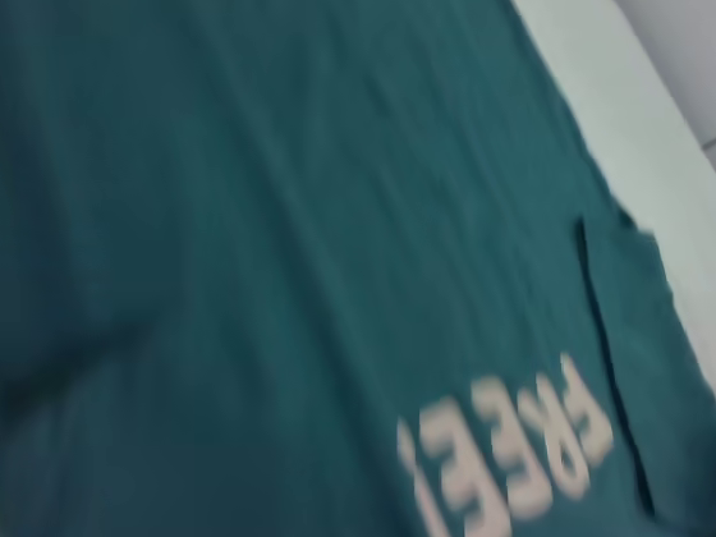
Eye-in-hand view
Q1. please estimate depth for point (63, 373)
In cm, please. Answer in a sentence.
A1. Point (63, 373) has a depth from the camera of 20.7 centimeters.

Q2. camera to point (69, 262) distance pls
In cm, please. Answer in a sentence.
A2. The estimated depth of point (69, 262) from the camera is 22.2 centimeters.

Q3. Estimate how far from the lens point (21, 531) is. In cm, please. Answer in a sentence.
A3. The picture puts point (21, 531) at a depth of 18.5 centimeters.

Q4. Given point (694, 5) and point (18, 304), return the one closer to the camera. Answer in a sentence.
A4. From the camera's viewpoint, the closer of point (694, 5) and point (18, 304) is point (18, 304).

